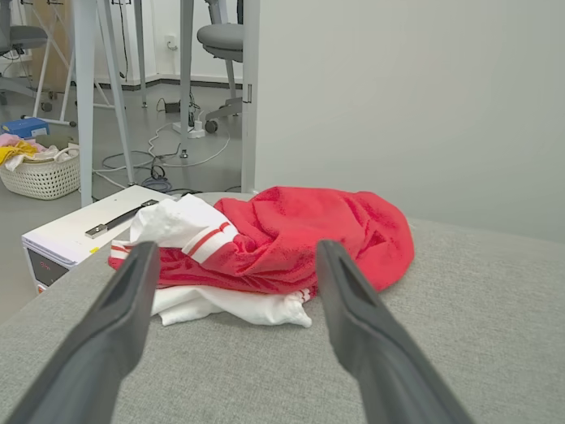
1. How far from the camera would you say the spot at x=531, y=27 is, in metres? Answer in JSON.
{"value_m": 0.591}
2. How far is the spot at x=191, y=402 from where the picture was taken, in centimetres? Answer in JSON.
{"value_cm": 24.6}
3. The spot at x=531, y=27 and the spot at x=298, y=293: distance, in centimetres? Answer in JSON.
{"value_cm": 52.9}
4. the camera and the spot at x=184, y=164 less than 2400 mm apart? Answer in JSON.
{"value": true}
